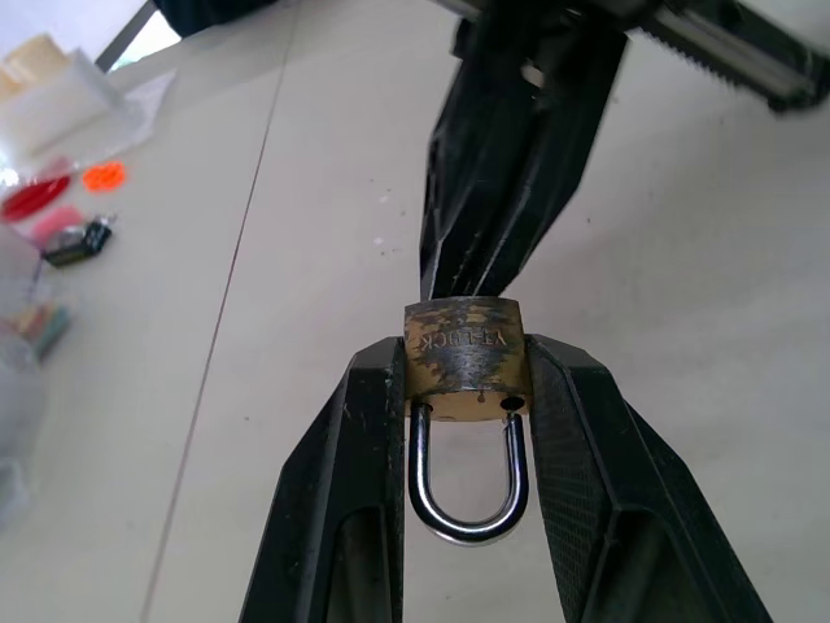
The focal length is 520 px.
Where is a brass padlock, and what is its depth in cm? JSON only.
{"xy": [468, 373], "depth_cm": 9.1}
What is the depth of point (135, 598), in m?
0.208
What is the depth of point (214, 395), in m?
0.261
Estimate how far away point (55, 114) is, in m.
0.540
